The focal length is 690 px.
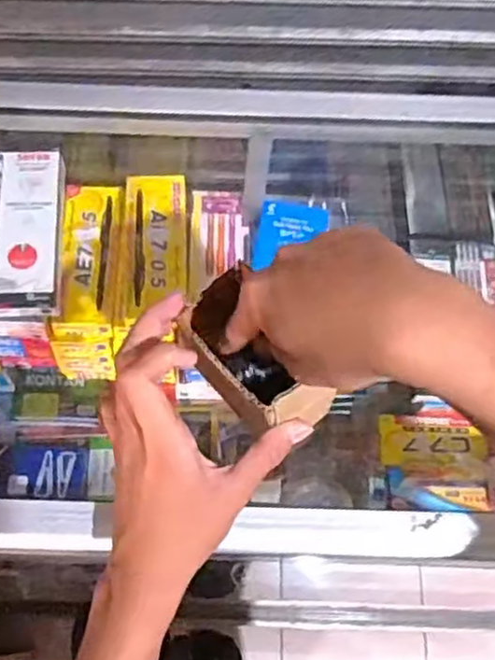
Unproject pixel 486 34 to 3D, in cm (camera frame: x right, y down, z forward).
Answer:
(31.3, -38.5, 99.4)

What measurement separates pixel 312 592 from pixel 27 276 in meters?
1.054

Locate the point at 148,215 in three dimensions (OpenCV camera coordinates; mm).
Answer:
(-93, -103, 651)

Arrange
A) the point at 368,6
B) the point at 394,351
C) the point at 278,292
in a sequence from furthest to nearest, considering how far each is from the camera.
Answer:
the point at 368,6, the point at 278,292, the point at 394,351

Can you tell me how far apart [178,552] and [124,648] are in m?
0.061

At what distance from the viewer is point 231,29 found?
0.974 metres

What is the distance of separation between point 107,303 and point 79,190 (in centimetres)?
12.5

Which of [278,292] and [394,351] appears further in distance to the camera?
[278,292]

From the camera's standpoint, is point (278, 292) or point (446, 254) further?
point (446, 254)

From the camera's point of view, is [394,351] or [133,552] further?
[133,552]

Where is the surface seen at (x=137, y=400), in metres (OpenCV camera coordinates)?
(-0.061, 0.040, 0.373)

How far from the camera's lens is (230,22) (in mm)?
961

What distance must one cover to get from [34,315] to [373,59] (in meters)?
0.656

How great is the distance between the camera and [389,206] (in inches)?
32.18

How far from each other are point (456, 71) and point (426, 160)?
0.286m

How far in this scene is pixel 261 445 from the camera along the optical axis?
0.409 m

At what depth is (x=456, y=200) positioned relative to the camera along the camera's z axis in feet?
2.627

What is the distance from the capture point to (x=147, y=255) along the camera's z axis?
2.084 feet

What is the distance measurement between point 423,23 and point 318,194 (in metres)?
0.318

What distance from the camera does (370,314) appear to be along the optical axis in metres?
0.316

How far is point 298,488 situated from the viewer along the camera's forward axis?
3.248 ft

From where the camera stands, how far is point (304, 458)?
0.996 m

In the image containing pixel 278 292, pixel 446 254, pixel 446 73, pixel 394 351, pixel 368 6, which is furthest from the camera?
pixel 446 73
